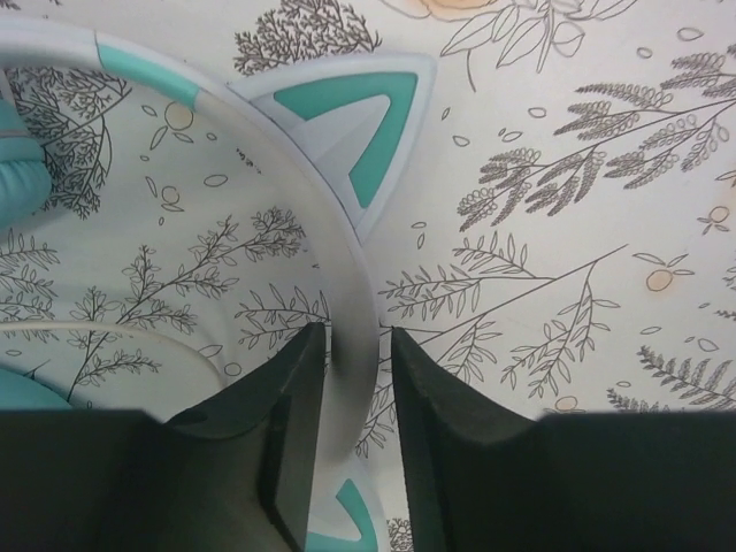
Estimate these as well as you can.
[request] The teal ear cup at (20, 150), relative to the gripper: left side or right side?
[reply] left
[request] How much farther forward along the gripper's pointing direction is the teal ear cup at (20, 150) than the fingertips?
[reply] 1.3 inches
